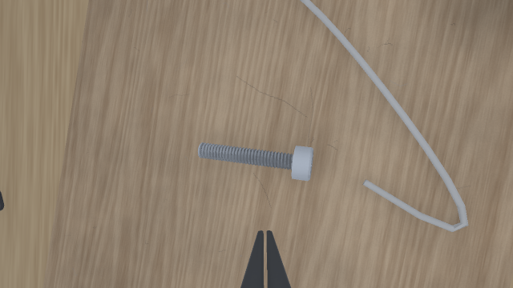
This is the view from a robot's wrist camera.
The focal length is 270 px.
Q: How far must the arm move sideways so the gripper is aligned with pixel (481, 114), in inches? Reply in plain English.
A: The lateral offset of pixel (481, 114) from the gripper fingertips is 5.3 in to the right.
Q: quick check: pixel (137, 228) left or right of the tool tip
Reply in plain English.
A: Relative to my fingers, pixel (137, 228) is on my left.
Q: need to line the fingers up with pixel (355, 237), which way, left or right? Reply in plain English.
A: To grasp pixel (355, 237), the jaws have to slide right.
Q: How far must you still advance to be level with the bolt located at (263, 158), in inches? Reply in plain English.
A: Projected onto the approach axis, the distance from the fingertips to the bolt located at (263, 158) comes to 3.5 in.
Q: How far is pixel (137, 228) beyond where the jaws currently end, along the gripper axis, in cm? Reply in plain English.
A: Depth-wise, along the approach, pixel (137, 228) lies in front of the fingers by 10.7 cm.
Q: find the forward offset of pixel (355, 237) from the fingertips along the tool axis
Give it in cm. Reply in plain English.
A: In the gripper's forward direction, the gap from the tips to pixel (355, 237) measures 7.2 cm.
